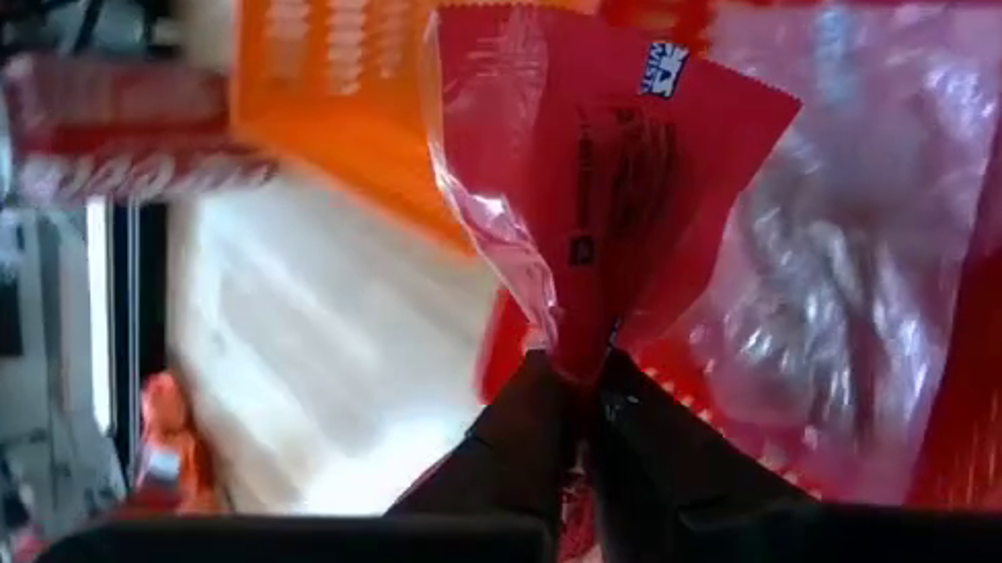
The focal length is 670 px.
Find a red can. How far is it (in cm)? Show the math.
Location: (101, 128)
Edges: (122, 61), (127, 198)
Size in pixels = sqrt((127 - 122)^2 + (198 - 61)^2) = 137 px
Physical size ≈ 6.2 cm
Depth = focal length * physical size / size in pixels = 670 * 6.2 / 137 = 30.3 cm
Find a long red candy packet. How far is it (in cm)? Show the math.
Location: (602, 134)
Edges: (505, 285), (632, 31)
Size in pixels = sqrt((632 - 505)^2 + (285 - 31)^2) = 284 px
Physical size ≈ 3.8 cm
Depth = focal length * physical size / size in pixels = 670 * 3.8 / 284 = 9.0 cm
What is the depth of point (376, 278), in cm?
31.8
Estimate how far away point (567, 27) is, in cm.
8.9
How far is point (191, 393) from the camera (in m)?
0.516
